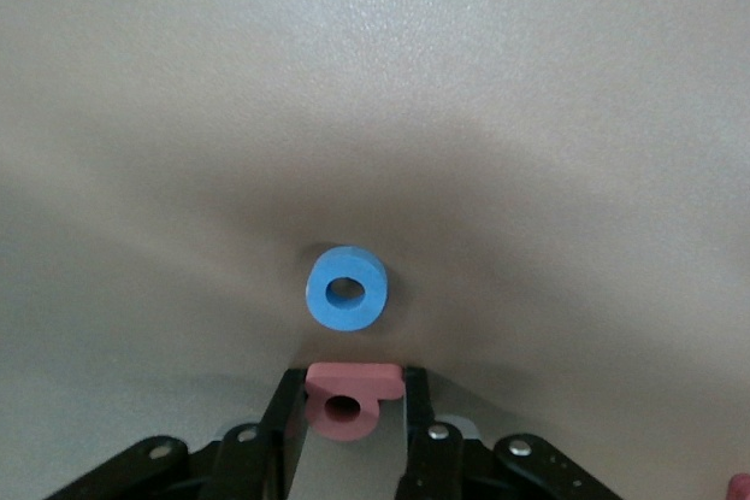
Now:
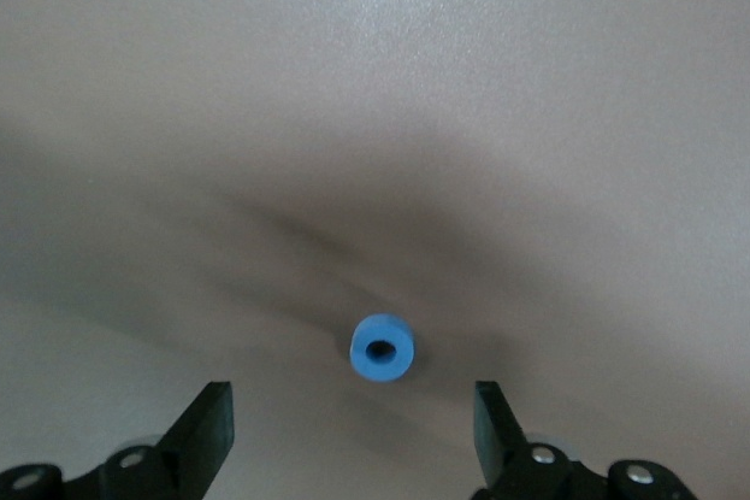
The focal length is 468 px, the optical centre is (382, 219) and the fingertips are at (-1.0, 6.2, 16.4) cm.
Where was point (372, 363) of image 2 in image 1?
[334, 307]
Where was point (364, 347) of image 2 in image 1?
[324, 284]
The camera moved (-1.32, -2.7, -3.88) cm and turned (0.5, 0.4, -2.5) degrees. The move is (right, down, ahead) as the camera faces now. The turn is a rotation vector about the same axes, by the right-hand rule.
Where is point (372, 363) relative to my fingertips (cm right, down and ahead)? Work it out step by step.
Match in image 1: (334, 307)
Lens distortion: small
With the camera's turn undone = (334, 307) rotated by (-0.5, -0.4, 2.5) degrees = (327, 309)
Disparity in y = 309 - 363 = -54 px
Pixels from centre = 309 - 219 = 90 px
Depth = (focal length * move down - pixels from centre * move ahead) / disparity = (468 * (-2.7) - 90 * (-3.88)) / (-54) = (-1263.6 - (-349.2)) / (-54) = -914.4 / (-54) = 16.9 cm
Right of the camera = (x - centre x) * depth / focal length = (372 - 382) * 16.9 / 468 = -0.4 cm
Down from the camera = (y - centre y) * depth / focal length = (363 - 219) * 16.9 / 468 = 5.2 cm
From the fingertips = (right, down, depth) - fingertips = (-0.4, 5.2, 16.9) - (-1.0, 6.2, 16.4) = (0.6, -1.0, 0.5) cm
Between the fingers? maybe
